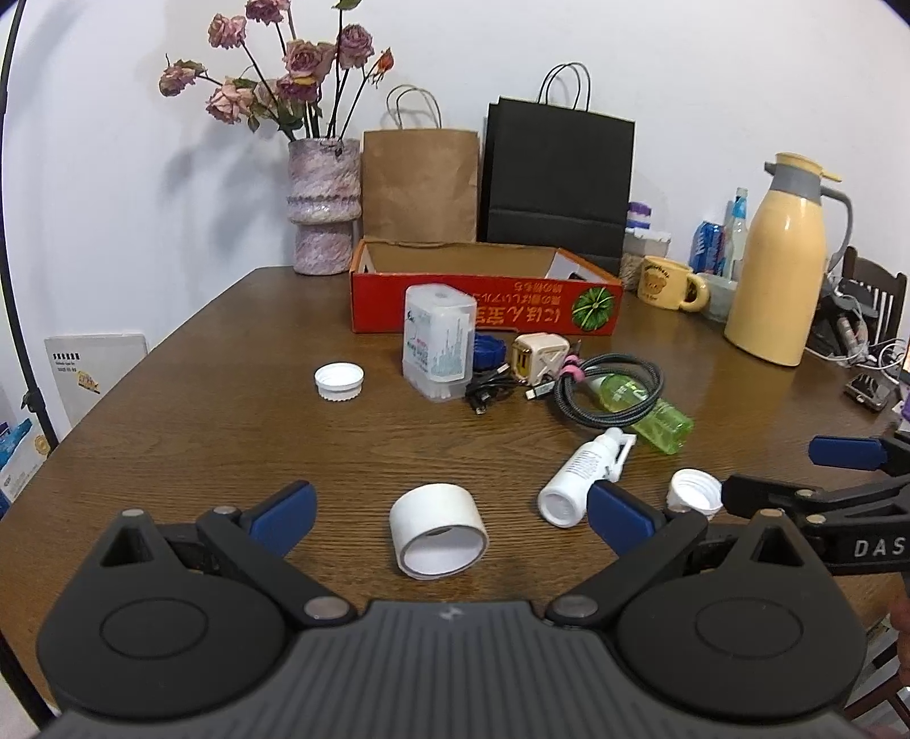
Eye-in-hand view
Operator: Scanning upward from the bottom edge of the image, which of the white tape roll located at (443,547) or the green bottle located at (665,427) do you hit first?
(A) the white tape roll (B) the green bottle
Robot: A
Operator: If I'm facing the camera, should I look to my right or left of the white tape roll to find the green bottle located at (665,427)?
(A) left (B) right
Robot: A
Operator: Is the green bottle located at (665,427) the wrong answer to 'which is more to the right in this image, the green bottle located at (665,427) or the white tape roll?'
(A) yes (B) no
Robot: B
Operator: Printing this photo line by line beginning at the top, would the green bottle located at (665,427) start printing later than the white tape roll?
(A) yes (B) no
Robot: B
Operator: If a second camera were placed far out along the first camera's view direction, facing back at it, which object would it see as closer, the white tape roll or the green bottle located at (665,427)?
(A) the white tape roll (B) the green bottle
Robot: B
